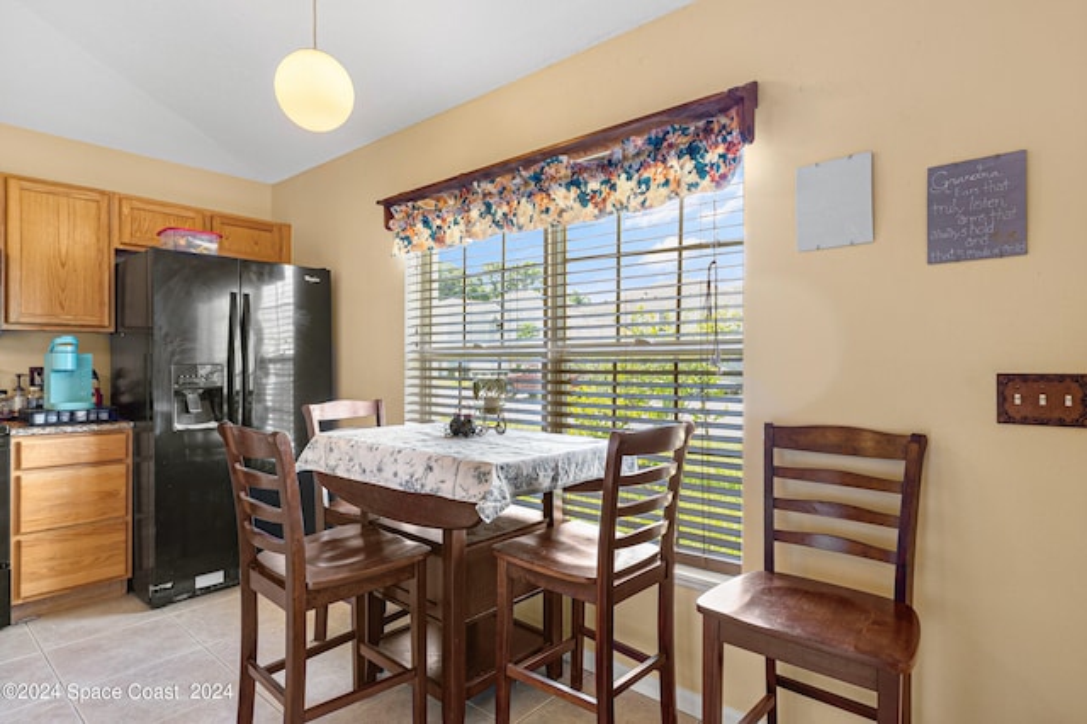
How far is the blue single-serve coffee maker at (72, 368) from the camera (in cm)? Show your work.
Edge pixels: (67, 334), (69, 410)
Actual size ≈ 40.3 cm
Apparent size = √((69 − 67)² + (410 − 334)²) = 76 px
Focal length ≈ 590 px
Distance = focal length × actual size / apparent size = 590 × 40.3 / 76 = 312.9 cm
